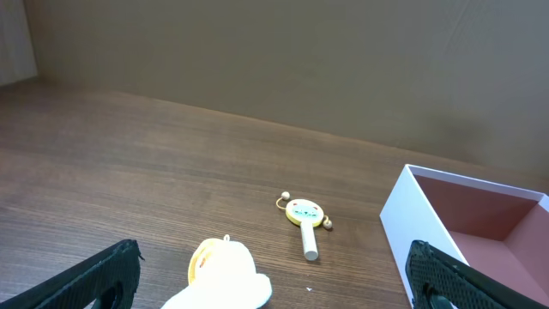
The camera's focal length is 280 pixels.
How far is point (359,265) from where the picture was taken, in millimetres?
317
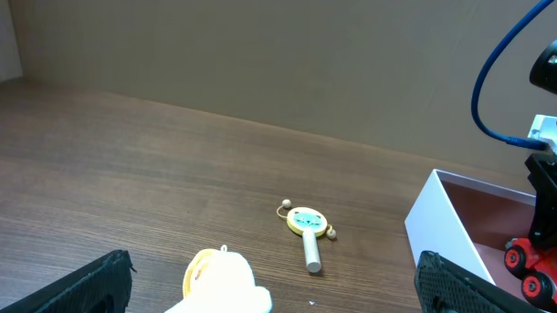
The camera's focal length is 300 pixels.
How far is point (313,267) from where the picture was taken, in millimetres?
301
